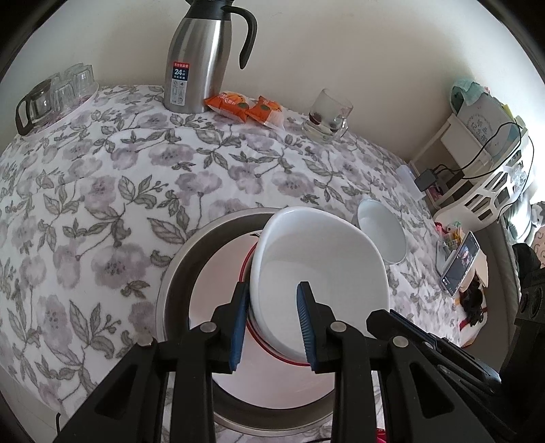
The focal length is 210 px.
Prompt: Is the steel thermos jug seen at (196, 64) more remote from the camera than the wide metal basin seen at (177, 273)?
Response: yep

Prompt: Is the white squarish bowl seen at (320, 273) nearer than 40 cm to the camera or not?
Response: yep

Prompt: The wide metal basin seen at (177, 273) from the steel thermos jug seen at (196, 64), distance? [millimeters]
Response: 365

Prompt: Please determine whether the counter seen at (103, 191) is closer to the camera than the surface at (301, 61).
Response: yep

